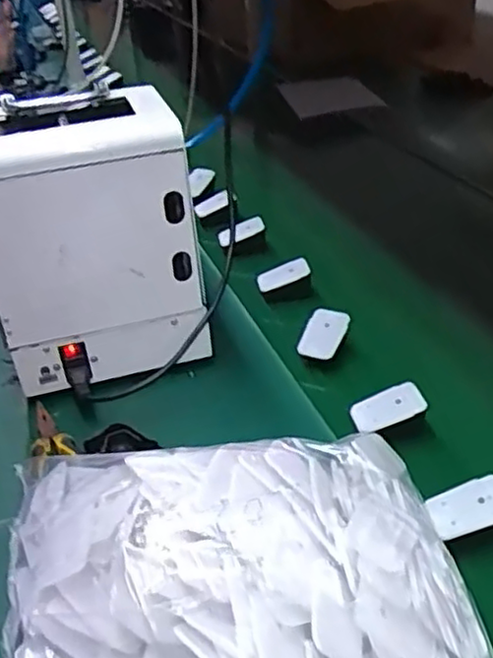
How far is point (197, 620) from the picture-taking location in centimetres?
44.4

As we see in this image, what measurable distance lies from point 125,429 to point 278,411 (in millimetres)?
200

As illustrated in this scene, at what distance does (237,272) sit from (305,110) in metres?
0.753

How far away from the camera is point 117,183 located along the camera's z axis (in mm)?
650

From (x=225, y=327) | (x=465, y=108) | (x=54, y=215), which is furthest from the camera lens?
(x=465, y=108)

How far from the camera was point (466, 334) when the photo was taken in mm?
1211

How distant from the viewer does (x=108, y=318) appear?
725 millimetres

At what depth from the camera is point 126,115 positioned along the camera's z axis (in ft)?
2.196

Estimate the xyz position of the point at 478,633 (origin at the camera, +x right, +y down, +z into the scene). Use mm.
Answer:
(150, 196, 438)

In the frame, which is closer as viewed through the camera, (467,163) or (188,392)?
(188,392)

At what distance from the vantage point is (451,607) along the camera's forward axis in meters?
0.439

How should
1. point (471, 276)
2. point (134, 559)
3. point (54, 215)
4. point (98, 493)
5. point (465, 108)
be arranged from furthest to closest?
1. point (471, 276)
2. point (465, 108)
3. point (54, 215)
4. point (98, 493)
5. point (134, 559)

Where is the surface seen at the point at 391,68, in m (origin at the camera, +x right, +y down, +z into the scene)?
(0.399, -0.717, 1.946)

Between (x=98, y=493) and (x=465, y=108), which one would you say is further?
(x=465, y=108)

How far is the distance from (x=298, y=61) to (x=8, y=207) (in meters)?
1.491

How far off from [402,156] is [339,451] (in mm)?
1212

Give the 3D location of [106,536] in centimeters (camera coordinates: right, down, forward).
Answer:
(-9.9, 14.7, 48.3)

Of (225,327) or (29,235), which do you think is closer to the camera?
(29,235)

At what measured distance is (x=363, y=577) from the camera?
0.427 m

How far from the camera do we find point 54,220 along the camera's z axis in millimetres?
659

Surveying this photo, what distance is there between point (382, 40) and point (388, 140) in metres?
0.428

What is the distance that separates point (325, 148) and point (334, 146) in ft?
0.068

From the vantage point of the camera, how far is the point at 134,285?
2.341 feet
